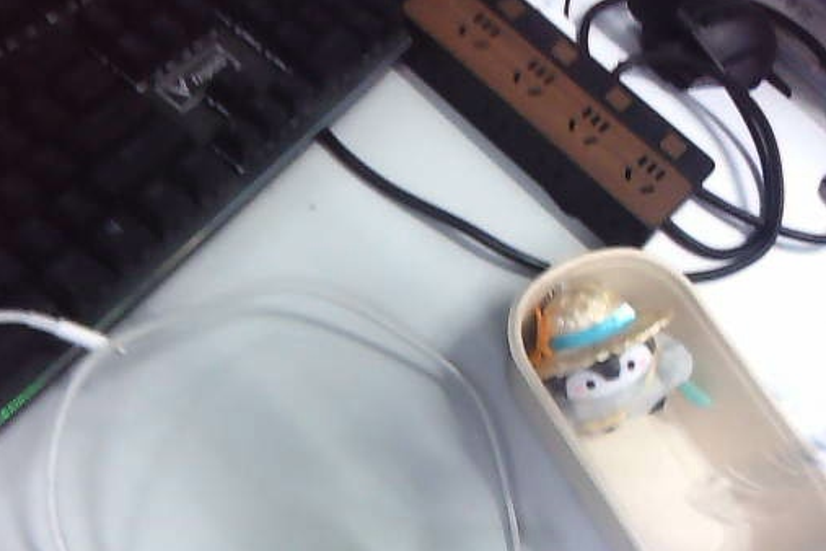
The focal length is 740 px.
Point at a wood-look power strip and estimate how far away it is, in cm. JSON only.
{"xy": [611, 162], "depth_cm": 41.2}
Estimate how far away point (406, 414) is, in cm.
34.6
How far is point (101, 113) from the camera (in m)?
0.310
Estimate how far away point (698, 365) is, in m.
0.376
